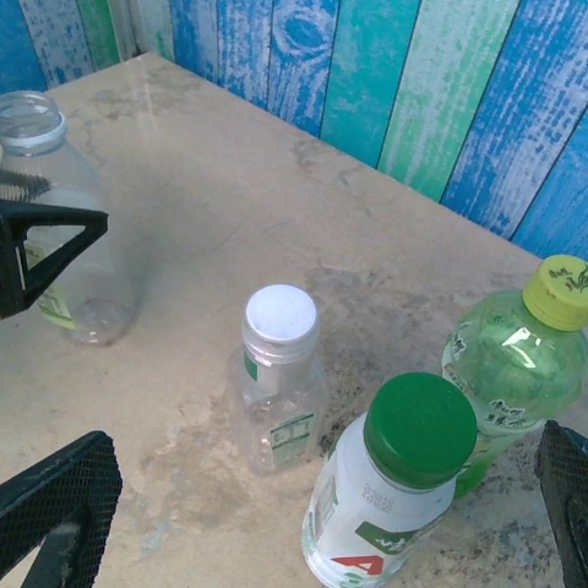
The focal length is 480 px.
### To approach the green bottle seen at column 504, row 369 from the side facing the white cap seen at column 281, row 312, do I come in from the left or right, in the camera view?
Left.

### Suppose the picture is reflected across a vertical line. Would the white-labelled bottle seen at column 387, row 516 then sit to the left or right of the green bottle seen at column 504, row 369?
Right.

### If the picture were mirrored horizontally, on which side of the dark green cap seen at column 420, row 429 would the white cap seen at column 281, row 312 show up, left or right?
Right.

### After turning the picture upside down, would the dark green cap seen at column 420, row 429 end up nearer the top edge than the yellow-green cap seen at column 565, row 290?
Yes.

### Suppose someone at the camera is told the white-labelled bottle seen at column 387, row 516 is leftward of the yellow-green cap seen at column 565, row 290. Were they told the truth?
Yes.

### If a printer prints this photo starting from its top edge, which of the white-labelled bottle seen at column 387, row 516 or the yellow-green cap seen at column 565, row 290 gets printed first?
The yellow-green cap.

